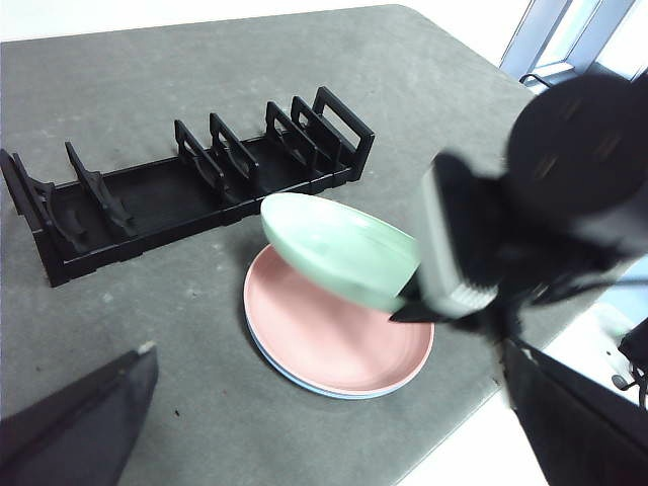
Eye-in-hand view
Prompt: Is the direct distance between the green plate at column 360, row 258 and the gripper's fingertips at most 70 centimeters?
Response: Yes

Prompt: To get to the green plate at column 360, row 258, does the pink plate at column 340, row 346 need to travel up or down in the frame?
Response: up

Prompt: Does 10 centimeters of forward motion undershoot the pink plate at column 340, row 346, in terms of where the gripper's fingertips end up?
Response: Yes

